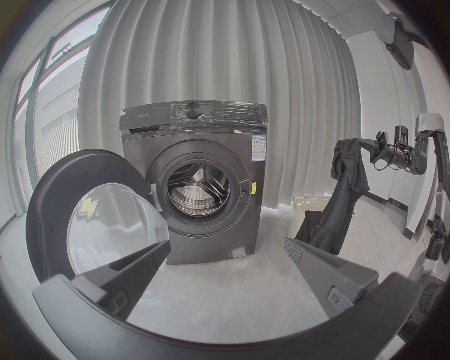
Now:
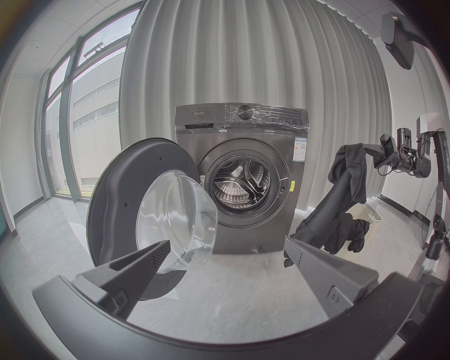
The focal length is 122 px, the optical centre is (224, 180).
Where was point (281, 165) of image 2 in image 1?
[239, 166]
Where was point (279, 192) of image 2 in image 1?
[240, 195]
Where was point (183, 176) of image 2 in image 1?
[119, 189]
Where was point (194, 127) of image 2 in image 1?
[140, 131]
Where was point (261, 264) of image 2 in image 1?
[232, 270]
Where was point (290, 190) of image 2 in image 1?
[252, 192]
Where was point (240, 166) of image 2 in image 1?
[201, 169]
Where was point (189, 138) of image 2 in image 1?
[135, 143]
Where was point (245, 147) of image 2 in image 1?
[196, 149]
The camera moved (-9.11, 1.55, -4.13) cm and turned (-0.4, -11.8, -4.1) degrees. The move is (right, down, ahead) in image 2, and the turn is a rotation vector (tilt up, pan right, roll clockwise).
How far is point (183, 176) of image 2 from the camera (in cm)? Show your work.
In image 1: (119, 189)
Lens distortion: too large to triangulate
Estimated depth ≈ 34.4 cm
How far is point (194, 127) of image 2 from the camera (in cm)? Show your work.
In image 1: (140, 131)
Lens distortion: too large to triangulate
Estimated depth ≈ 46.6 cm
